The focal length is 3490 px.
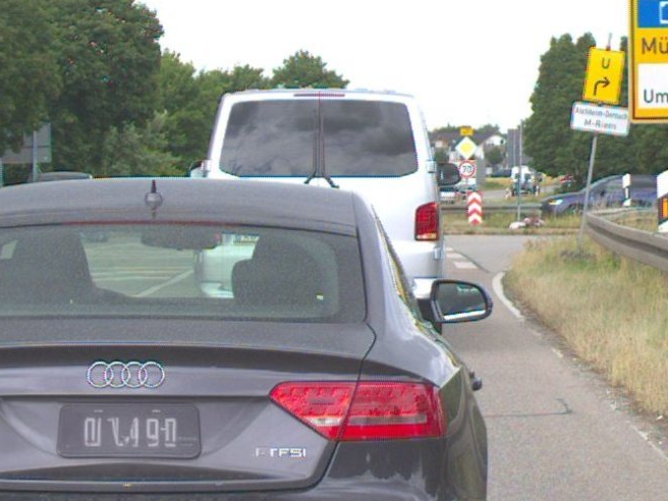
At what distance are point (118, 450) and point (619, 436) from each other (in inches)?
400

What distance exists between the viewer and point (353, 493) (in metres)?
8.40

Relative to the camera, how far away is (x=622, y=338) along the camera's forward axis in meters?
25.5

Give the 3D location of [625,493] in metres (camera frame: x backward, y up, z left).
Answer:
(-15.28, -1.06, -1.28)

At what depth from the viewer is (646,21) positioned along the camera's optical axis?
123 ft

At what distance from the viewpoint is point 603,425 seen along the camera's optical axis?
62.5ft

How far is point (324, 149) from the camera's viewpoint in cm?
2544

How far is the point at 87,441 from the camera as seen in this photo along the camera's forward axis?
27.9 ft

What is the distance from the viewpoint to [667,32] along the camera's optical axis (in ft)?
123

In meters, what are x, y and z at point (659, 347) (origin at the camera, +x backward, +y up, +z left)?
(-23.00, -0.64, -2.14)

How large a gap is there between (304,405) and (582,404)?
484 inches

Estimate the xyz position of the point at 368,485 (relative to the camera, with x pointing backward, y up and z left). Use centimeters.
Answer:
(-838, -56, -8)

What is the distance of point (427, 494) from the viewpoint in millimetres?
8417

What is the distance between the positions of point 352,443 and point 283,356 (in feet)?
0.93

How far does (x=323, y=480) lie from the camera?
27.1 feet
